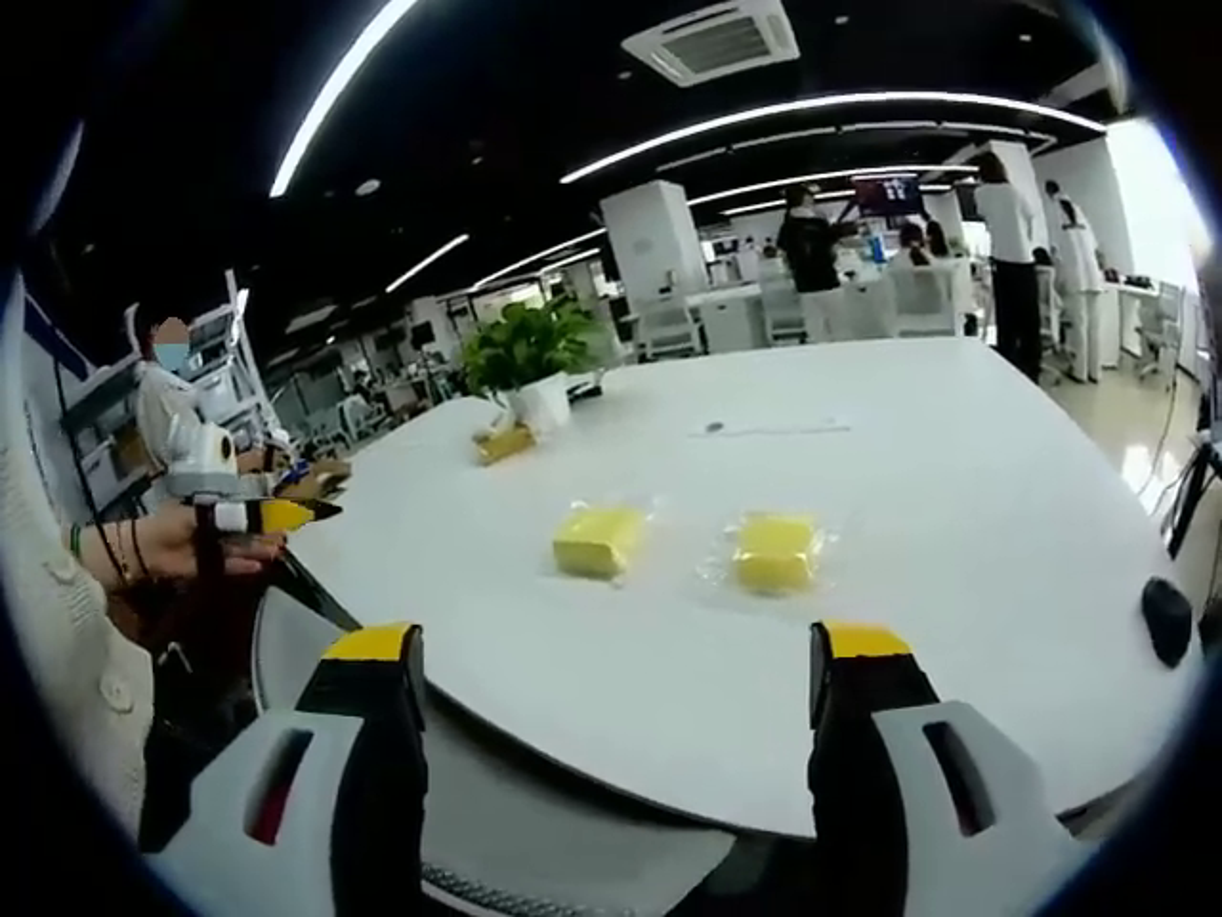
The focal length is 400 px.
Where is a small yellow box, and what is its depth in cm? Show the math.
Location: (596, 539)
Edge pixels: (554, 543), (636, 543)
Size in pixels = 636 − 554 = 82 px
Physical size ≈ 9.7 cm
Distance = focal length × physical size / size in pixels = 400 × 9.7 / 82 = 47.3 cm
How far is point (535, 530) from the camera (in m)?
0.582
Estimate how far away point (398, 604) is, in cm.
48.5
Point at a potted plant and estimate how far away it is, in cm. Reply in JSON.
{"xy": [520, 358], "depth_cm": 84.6}
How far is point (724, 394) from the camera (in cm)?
89.0
